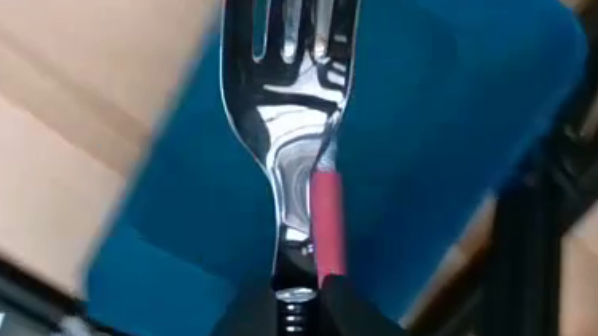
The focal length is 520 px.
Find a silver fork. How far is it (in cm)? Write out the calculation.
Position in the image: (287, 59)
Edge pixels: (223, 100), (342, 113)
Size in pixels = √((342 − 223)² + (113 − 100)²) = 120 px
True size ≈ 2.4 cm
Depth = focal length × true size ÷ size in pixels = 520 × 2.4 ÷ 120 = 10.4 cm
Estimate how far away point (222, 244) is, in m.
0.268
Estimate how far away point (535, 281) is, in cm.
18.5
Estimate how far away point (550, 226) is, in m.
0.198
